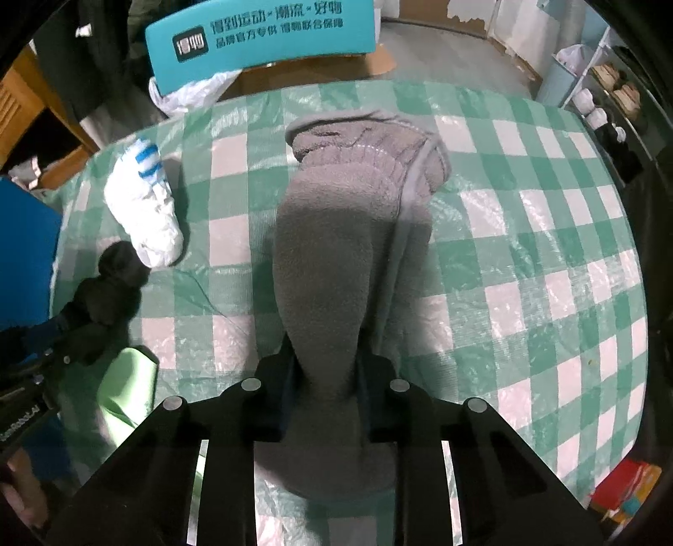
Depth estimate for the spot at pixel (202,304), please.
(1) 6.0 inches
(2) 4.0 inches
(1) 6.0 inches
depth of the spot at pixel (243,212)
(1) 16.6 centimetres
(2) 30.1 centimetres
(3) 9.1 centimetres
(1) 16.6 centimetres
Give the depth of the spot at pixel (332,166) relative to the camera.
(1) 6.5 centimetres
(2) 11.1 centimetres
(2) 11.1 centimetres
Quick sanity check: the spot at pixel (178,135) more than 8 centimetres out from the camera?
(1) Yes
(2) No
(1) Yes
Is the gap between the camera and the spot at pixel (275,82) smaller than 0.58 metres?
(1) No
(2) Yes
(2) Yes
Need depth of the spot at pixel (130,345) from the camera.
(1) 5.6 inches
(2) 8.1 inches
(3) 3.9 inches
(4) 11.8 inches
(1) 5.6 inches
